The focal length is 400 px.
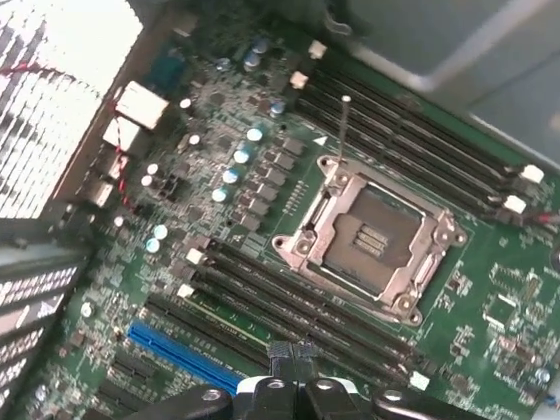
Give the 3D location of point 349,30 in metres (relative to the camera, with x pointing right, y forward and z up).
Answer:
(0.038, 0.221, 0.099)

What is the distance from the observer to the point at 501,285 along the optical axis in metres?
0.241

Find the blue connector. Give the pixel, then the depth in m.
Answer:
(178, 350), 0.225 m

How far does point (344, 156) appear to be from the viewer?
240mm

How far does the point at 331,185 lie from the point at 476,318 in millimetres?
122

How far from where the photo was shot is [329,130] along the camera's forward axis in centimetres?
23.8

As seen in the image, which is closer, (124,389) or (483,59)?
(483,59)

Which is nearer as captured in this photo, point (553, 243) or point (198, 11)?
point (198, 11)

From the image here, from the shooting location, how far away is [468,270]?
0.241 m

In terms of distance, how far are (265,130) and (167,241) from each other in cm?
9.0

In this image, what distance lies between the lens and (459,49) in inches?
7.54

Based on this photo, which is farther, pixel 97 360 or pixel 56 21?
pixel 97 360

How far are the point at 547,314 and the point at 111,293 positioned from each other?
268 mm

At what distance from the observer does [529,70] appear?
0.177m

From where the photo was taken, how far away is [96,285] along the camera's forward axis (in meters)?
0.235

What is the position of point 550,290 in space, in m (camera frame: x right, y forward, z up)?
(0.167, 0.242, -0.050)

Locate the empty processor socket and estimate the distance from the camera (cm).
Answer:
(370,242), 23.8 cm

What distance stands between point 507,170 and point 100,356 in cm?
27.1

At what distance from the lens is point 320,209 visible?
0.236m
